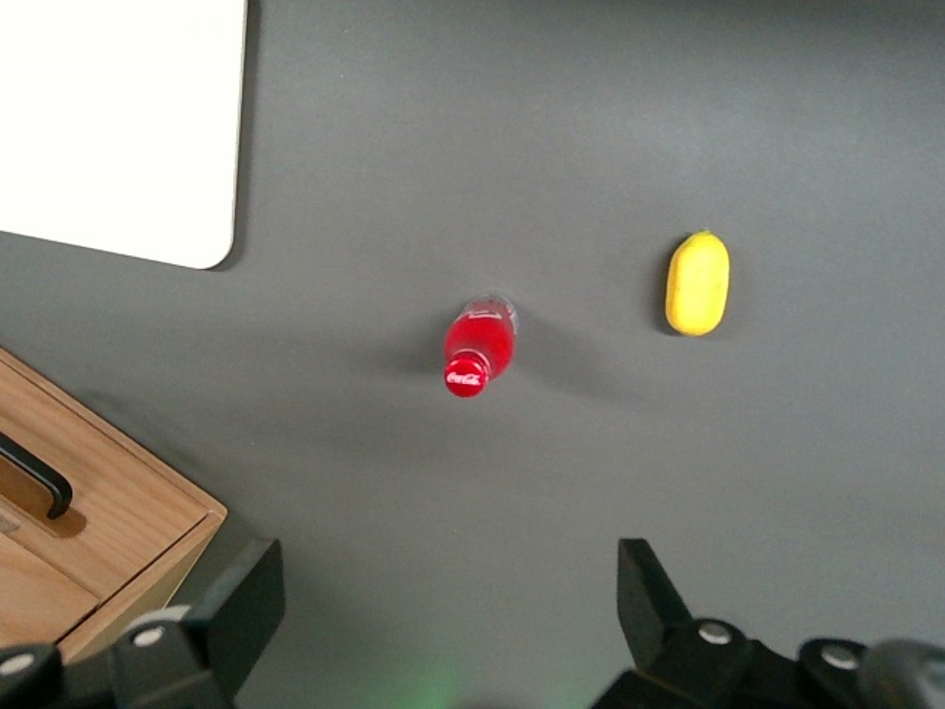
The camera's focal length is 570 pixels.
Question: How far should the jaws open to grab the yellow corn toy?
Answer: around 4.6 cm

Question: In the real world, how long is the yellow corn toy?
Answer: around 8.4 cm

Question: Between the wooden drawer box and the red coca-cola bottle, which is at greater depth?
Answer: the wooden drawer box

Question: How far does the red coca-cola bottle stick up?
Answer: around 18.4 cm

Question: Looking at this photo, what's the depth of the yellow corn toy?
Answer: around 45.4 cm

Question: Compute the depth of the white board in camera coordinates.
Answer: around 51.1 cm

